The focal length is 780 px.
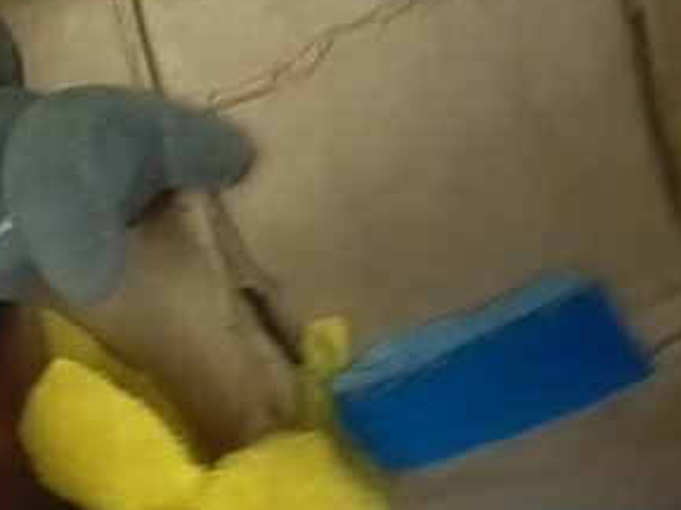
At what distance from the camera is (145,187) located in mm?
164

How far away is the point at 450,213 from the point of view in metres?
0.202

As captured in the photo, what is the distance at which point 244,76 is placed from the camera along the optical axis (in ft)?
0.623

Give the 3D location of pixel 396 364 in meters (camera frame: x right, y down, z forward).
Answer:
(0.014, 0.027, 0.199)

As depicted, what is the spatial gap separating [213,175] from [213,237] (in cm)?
1.9

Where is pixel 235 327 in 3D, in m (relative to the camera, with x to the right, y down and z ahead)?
(-0.025, 0.018, 0.194)

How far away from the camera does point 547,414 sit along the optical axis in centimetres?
19.7

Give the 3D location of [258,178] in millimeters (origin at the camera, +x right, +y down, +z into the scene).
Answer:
(-20, -19, 197)

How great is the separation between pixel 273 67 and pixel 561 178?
0.074 meters

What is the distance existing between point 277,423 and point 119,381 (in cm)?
4.3

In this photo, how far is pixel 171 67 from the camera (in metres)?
0.188

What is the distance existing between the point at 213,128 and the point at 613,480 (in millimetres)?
132

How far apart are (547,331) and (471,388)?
0.85 inches

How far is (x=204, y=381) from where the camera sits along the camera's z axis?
0.202 meters

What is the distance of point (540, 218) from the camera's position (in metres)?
0.204

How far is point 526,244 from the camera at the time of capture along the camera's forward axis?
0.674ft

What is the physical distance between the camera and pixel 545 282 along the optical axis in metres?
0.205

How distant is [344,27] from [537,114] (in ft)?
0.164
